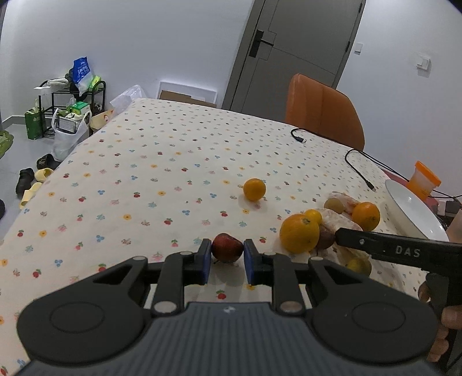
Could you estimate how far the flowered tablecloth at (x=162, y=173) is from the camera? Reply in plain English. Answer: Estimated at 23.8 cm.
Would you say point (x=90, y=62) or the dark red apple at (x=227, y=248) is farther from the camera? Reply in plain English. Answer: Point (x=90, y=62), it's more distant.
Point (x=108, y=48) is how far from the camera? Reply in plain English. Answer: Maybe 120.8 cm.
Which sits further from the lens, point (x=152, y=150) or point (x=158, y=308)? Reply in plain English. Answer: Point (x=152, y=150) is the farther one.
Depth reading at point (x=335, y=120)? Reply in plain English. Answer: Maybe 73.9 cm.
